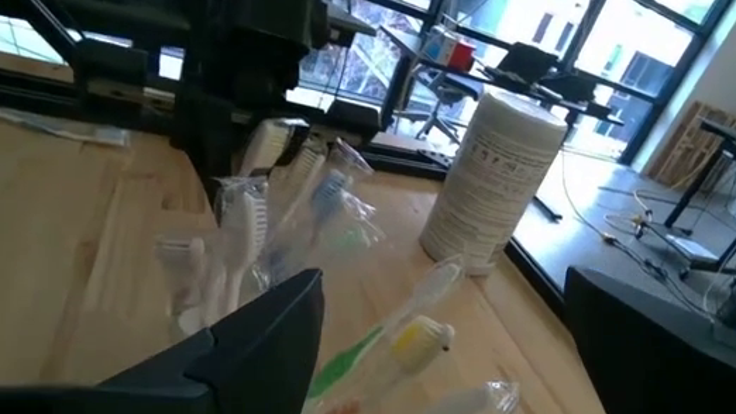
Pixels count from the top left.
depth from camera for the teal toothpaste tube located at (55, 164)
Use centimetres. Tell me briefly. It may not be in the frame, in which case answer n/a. n/a
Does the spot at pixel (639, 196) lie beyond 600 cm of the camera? no
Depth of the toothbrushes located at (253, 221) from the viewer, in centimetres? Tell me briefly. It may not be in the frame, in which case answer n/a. Depth: 18.8 cm.
